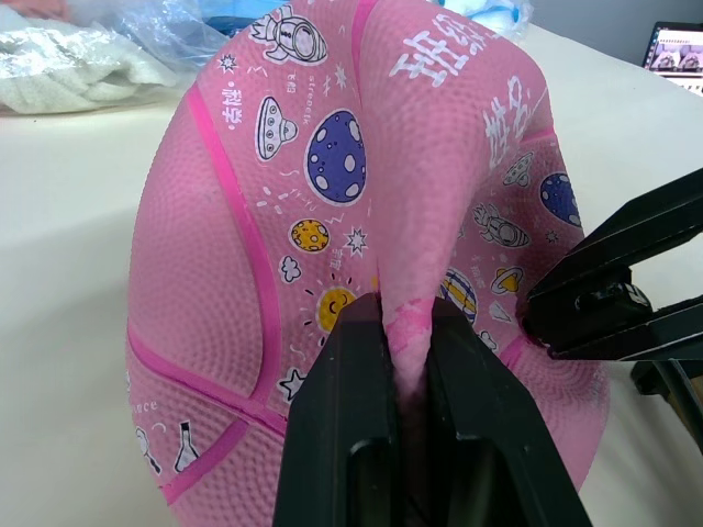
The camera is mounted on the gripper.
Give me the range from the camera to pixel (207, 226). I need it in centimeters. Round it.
11 cm
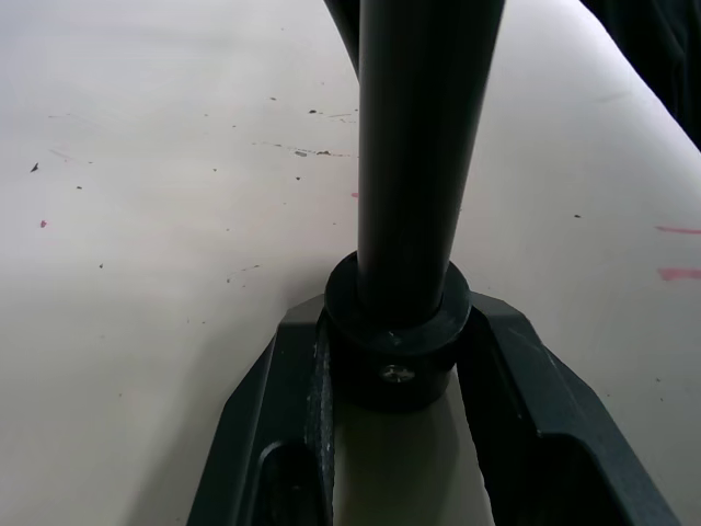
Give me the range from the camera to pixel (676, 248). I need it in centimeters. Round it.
14 cm
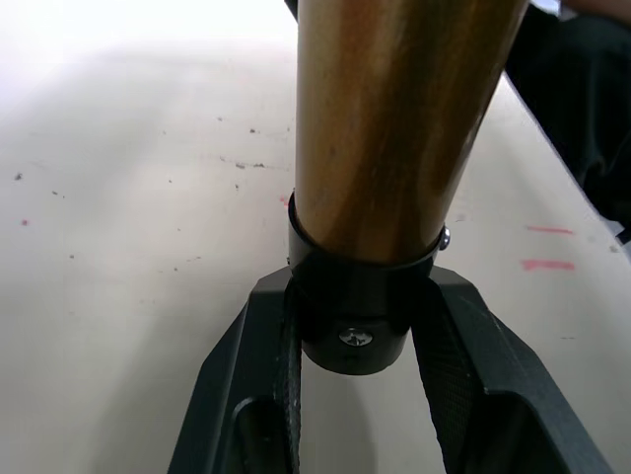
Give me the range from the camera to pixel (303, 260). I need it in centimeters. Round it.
7 cm
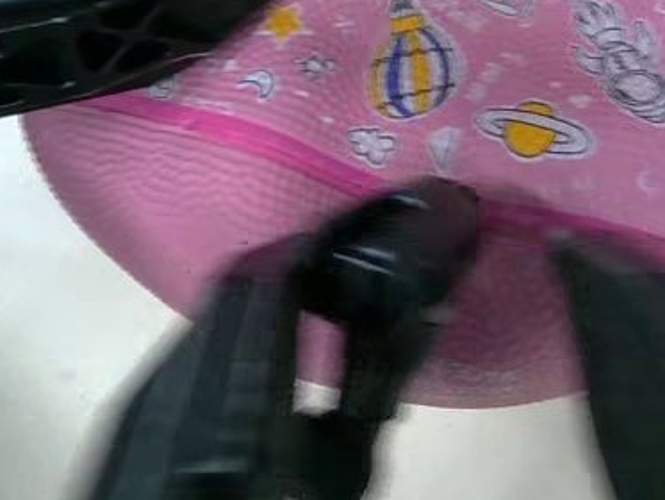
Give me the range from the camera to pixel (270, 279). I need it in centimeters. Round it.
8 cm
